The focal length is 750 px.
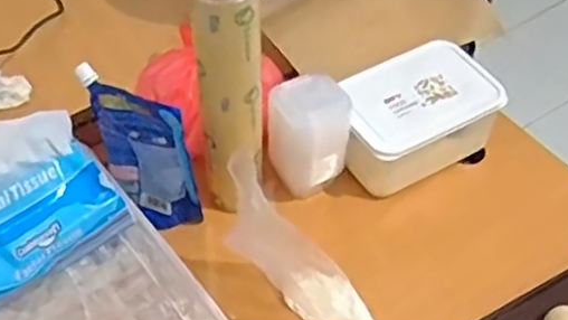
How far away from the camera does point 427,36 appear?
42.96 inches

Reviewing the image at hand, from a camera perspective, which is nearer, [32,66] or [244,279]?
[244,279]

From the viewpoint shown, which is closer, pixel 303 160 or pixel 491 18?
pixel 303 160

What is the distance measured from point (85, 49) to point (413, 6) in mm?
471

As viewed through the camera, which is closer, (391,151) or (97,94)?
(97,94)

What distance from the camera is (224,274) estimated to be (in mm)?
830

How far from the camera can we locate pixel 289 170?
87.7 centimetres

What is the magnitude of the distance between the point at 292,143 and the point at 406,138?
129 mm

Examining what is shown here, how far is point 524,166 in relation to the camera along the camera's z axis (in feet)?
3.08

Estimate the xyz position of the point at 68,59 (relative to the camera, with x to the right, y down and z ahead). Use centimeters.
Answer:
(-30.4, -14.1, 105.2)

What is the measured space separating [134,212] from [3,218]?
0.449 ft

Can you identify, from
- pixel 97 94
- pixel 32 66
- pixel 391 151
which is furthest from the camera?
pixel 32 66

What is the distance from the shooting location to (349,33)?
108.9 cm

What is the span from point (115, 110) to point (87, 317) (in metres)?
0.21

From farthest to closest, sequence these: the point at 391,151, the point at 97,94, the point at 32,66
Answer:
the point at 32,66 > the point at 391,151 > the point at 97,94

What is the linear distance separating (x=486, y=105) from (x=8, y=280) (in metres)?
0.56

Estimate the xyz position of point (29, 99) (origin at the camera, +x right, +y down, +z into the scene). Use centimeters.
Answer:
(-34.1, -8.2, 99.6)

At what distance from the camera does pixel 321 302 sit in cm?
77.7

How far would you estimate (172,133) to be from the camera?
2.473 ft

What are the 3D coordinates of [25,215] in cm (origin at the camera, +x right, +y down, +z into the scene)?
(-24.7, 5.3, 70.5)

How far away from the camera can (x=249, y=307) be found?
2.660 feet

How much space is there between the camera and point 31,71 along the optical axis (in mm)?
1033

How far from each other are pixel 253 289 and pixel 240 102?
20.9cm
